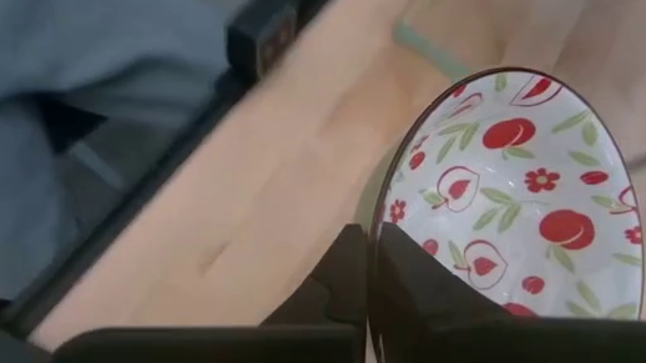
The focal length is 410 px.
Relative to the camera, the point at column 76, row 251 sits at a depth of twenty-five centimetres.
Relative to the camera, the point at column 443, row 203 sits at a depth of sixteen centimetres.
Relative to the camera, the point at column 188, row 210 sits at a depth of twenty-seven centimetres.
